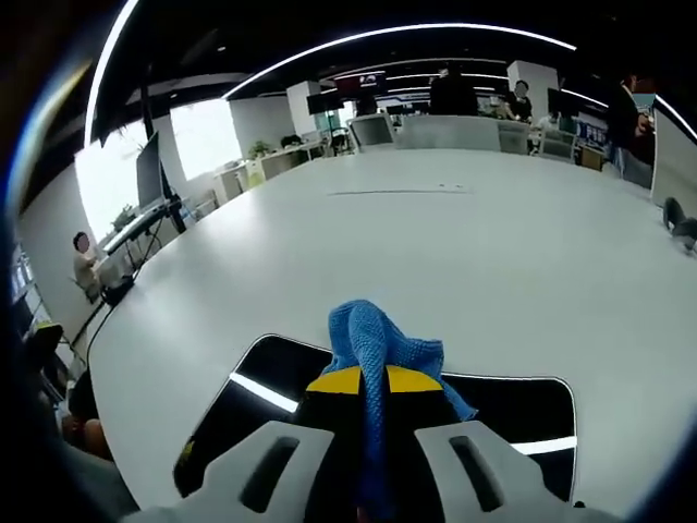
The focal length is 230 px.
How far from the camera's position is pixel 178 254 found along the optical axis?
395mm

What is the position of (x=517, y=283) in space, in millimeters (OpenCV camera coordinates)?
(139, 17, 174)

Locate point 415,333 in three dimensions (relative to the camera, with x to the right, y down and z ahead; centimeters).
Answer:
(3.7, 4.9, 15.6)

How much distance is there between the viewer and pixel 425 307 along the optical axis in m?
0.18

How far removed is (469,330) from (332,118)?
159.87 inches

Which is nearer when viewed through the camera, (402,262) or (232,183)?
(402,262)

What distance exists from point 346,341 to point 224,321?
0.14m

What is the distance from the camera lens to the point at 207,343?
174mm

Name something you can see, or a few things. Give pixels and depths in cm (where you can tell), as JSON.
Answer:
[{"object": "blue cloth", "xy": [377, 342], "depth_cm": 11.3}, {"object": "thin flat strip", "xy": [398, 191], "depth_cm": 42.8}, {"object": "seated person", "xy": [85, 263]}, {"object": "mirror", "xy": [271, 377]}, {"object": "white table", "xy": [457, 251], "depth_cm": 23.1}]

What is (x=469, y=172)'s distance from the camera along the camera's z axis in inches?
19.40

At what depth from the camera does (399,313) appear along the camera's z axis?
176 millimetres

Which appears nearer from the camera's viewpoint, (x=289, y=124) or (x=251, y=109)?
(x=251, y=109)

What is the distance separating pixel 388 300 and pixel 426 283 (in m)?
0.04

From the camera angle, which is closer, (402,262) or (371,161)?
(402,262)

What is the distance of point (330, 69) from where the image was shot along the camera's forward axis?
13.488 feet

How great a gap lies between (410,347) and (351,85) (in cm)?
298.7

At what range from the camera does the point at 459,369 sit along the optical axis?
4.87 inches

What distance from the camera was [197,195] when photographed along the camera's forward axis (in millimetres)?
3523
